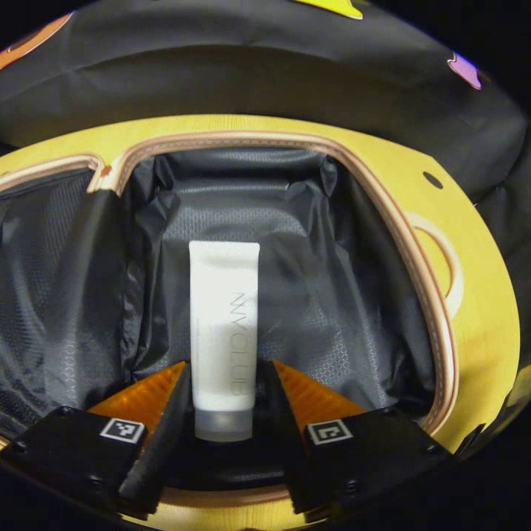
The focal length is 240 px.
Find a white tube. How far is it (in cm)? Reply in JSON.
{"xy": [219, 382], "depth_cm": 12.4}
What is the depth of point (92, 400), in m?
0.09
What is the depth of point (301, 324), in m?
0.17
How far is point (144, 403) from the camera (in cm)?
8.7
